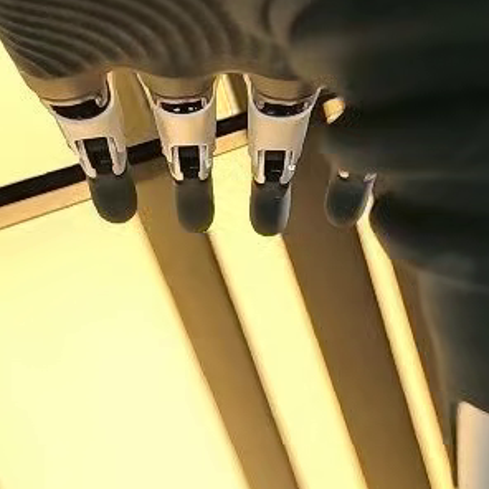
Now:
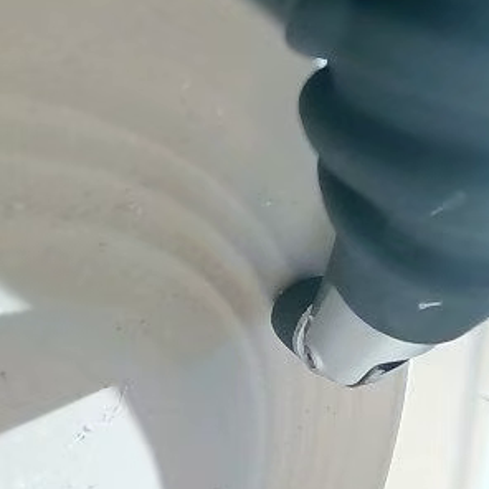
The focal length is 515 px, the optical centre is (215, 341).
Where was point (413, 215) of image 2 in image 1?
moved
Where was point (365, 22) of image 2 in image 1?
moved
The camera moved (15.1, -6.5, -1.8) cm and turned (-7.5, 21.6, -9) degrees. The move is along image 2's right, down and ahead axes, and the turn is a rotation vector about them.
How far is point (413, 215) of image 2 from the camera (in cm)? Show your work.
Match in image 1: it moved, so can't triangulate
Depth by eye ≈ 10.7 cm
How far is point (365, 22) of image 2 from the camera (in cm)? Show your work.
Match in image 1: it moved, so can't triangulate
Depth by eye ≈ 8.7 cm
